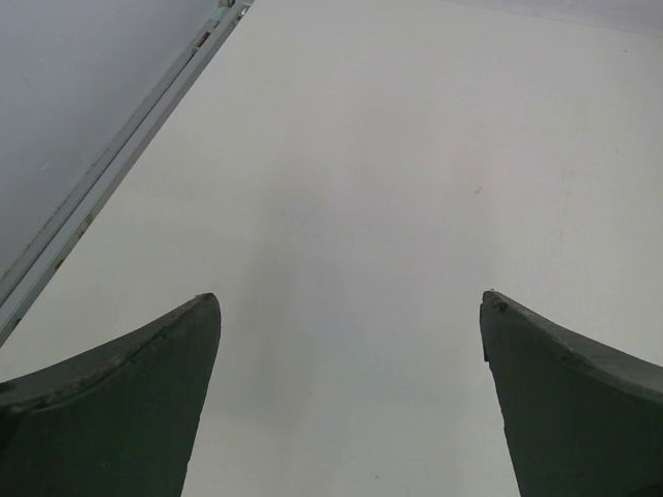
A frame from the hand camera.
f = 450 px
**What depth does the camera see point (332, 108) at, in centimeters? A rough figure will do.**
35 centimeters.

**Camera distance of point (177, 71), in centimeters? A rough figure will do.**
Close to 42 centimeters.

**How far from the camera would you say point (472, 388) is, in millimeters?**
Depth: 228 millimeters.

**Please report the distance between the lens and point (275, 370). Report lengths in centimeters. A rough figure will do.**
Roughly 24 centimeters from the viewpoint.

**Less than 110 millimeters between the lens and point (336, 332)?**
no

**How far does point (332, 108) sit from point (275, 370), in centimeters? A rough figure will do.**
Best guess: 21 centimeters.

